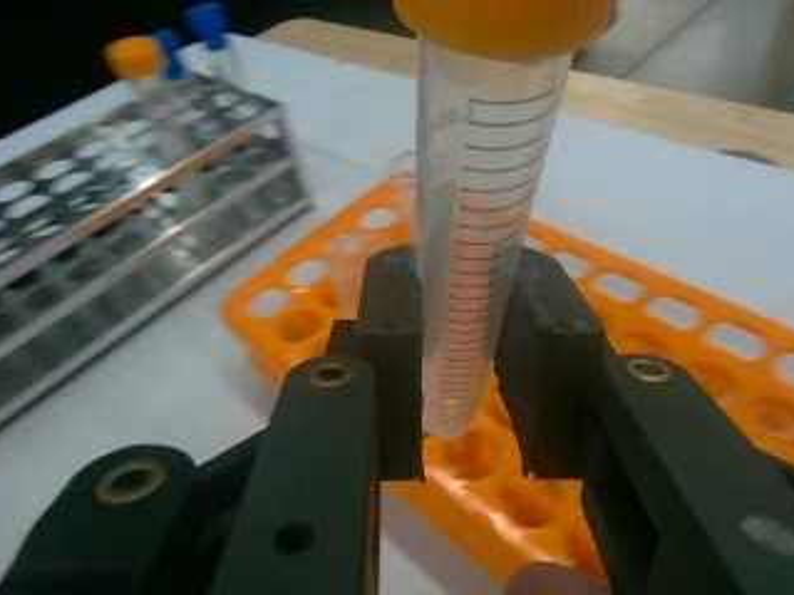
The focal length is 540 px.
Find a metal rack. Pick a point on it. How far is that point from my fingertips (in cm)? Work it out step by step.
Where the fingertips would meet: pixel (461, 328), depth ≈ 11.2 cm
Metal rack: pixel (127, 241), depth ≈ 28.4 cm
Ahead = object depth − fingertip depth = 28.4 − 11.2 = 17.2 cm
Right of the fingertips ≈ -16.3 cm
Down from the fingertips ≈ -3.6 cm
Total distance = √(ahead² + right² + down²) = √(17.2² + (-16.3)² + (-3.6)²) = 24.0 cm
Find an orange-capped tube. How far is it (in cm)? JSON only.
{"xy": [497, 45], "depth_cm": 5.4}
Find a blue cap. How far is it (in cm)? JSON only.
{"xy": [165, 35], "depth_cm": 26.2}
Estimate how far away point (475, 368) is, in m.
0.098
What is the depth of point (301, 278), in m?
0.246
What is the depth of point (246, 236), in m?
0.325
